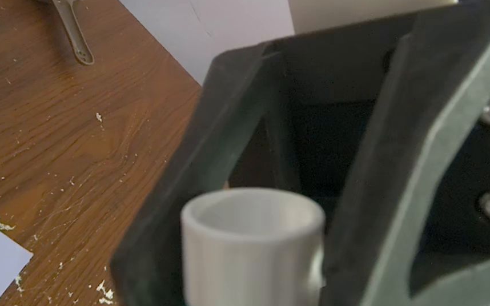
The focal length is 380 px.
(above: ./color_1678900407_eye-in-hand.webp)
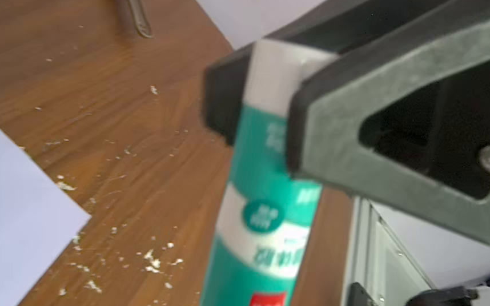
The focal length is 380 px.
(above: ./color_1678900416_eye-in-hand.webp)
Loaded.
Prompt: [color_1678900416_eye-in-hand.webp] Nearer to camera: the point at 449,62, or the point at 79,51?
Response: the point at 449,62

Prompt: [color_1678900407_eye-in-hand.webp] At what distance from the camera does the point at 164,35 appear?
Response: 60.3 centimeters

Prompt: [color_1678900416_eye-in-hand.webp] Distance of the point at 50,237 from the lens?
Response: 26.8 centimeters

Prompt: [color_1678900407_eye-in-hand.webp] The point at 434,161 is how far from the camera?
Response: 6.7 centimeters

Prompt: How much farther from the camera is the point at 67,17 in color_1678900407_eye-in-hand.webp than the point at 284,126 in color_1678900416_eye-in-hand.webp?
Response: 33.8 centimeters

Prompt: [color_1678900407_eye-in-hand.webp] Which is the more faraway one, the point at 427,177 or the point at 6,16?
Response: the point at 6,16

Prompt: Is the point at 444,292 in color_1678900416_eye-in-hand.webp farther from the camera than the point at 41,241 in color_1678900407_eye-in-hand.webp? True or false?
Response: true

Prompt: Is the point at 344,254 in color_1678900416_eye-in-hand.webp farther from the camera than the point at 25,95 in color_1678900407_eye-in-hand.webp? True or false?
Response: true

